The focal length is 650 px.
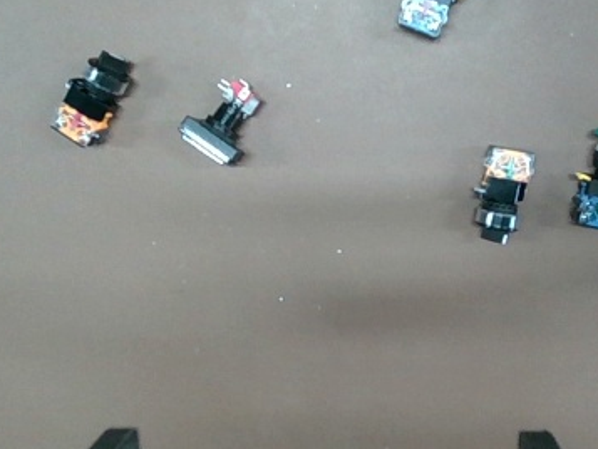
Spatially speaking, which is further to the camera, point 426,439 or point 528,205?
point 426,439

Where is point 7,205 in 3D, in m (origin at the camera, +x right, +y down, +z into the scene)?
(-0.255, -0.017, 0.593)

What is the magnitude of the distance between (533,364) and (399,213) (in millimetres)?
177

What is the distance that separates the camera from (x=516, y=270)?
53.4cm

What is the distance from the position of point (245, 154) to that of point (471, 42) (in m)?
0.21

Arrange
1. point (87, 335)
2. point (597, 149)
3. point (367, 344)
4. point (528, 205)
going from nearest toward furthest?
point (597, 149) < point (528, 205) < point (367, 344) < point (87, 335)

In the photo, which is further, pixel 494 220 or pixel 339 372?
pixel 339 372

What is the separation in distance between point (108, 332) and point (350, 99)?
302mm

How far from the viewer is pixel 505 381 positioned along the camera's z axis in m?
0.56

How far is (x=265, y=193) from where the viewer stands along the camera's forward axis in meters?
0.56

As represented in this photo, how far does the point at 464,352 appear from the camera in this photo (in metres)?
0.56

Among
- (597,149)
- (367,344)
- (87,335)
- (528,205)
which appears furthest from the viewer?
(87,335)

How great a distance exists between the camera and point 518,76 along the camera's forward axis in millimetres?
503

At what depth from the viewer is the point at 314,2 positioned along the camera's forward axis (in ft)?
1.70

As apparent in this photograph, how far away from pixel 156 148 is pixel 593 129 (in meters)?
0.36

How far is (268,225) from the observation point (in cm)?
56.0

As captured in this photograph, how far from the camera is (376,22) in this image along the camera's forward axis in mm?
513

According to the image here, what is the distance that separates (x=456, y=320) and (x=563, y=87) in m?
0.21

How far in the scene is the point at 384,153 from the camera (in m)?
0.53

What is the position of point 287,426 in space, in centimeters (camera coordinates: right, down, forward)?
(-1.0, 18.4, 59.5)

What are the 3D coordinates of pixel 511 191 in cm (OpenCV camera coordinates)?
(16.8, -2.6, 50.0)

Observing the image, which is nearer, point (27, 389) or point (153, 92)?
point (153, 92)

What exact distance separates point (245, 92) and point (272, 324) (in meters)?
0.20
